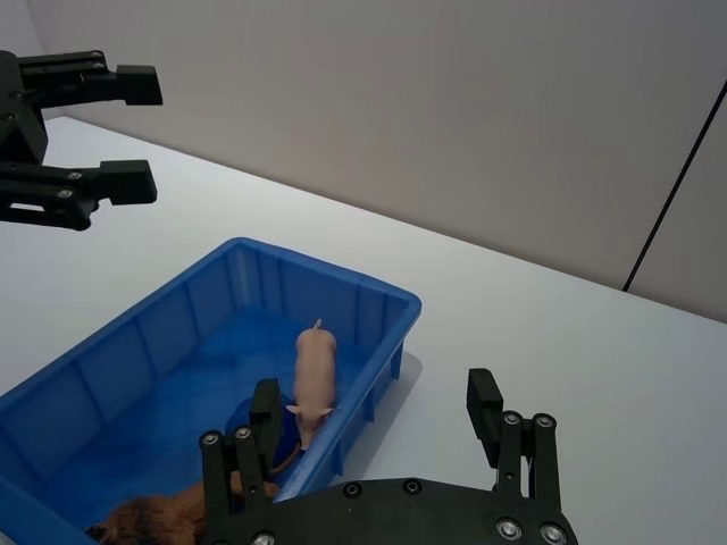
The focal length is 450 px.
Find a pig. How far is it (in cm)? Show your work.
Location: (311, 409)
Endpoints: (296, 382), (334, 388)
Apparent span = √((334 - 296)² + (388 - 382)²) = 38 px
True span ≈ 2.5 cm
Depth = focal length · true span / apparent span = 450 · 2.5 / 38 = 29.6 cm
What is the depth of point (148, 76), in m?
0.23
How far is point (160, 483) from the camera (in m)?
0.28
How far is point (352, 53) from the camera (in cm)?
49.3
